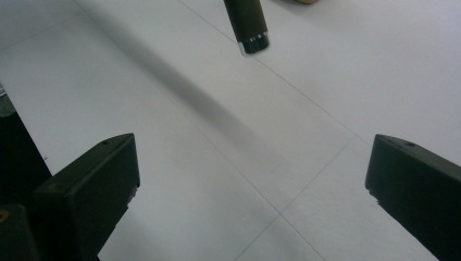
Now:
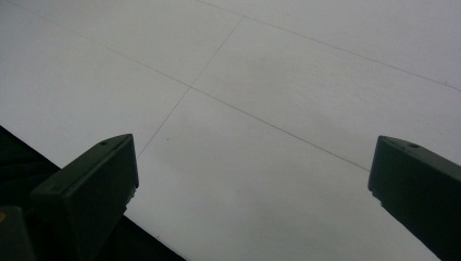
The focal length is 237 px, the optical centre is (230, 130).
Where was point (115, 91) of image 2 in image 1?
[190, 185]
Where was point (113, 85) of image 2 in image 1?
[190, 175]
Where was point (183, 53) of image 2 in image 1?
[277, 161]
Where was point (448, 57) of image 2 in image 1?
out of view
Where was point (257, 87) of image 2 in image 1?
[361, 244]
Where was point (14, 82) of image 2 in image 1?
[84, 130]
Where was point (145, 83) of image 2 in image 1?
[226, 186]
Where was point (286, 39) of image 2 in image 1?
hidden
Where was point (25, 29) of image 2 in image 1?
[111, 68]
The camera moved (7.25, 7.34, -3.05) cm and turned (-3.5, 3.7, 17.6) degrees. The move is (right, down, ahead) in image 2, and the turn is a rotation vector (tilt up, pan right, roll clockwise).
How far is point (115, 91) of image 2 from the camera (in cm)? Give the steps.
Same point in image 1: (190, 185)
Lens distortion: small
Corrected for the turn = (190, 185) rotated by (3.5, -3.7, -17.6) degrees = (191, 182)
Parallax in y = 182 - 91 = 91 px
Pixels from centre = 182 - 130 = 52 px
Depth = (focal length * move down - pixels from centre * move ahead) / parallax = (237 * 7.34 - 52 * (-3.05)) / 91 = (1739.58 - (-158.6)) / 91 = 1898.18 / 91 = 20.9 cm
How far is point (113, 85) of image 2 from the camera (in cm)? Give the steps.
Same point in image 1: (190, 175)
Lens distortion: small
Corrected for the turn = (190, 175) rotated by (3.5, -3.7, -17.6) degrees = (188, 173)
Parallax in y = 173 - 85 = 88 px
Pixels from centre = 173 - 130 = 43 px
Depth = (focal length * move down - pixels from centre * move ahead) / parallax = (237 * 7.34 - 43 * (-3.05)) / 88 = (1739.58 - (-131.15)) / 88 = 1870.73 / 88 = 21.3 cm
